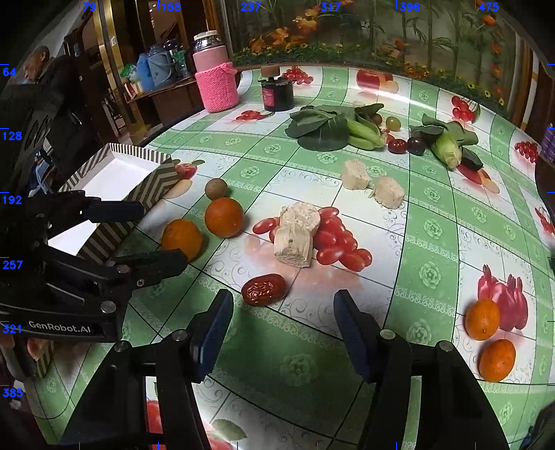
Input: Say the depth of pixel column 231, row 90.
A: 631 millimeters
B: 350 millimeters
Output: B: 350 millimeters
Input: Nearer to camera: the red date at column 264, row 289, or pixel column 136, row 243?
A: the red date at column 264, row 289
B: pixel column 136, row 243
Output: A: the red date at column 264, row 289
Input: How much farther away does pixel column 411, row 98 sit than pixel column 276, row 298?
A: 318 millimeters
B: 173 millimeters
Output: B: 173 millimeters
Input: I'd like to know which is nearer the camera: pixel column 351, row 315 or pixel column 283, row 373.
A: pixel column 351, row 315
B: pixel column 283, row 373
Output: A: pixel column 351, row 315
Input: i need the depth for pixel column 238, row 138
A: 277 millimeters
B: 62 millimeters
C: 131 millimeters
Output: A: 277 millimeters
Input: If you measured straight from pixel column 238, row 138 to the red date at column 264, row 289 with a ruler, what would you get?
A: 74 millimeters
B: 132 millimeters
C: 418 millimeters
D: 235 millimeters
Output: D: 235 millimeters
